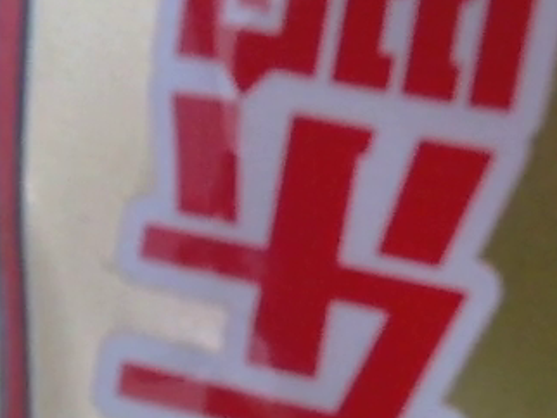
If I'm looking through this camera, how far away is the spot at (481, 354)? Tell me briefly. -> Somewhere near 0.053 m.
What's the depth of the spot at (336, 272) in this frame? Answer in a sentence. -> It's roughly 0.054 m from the lens.
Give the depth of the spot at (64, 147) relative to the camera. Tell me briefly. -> Around 0.058 m.
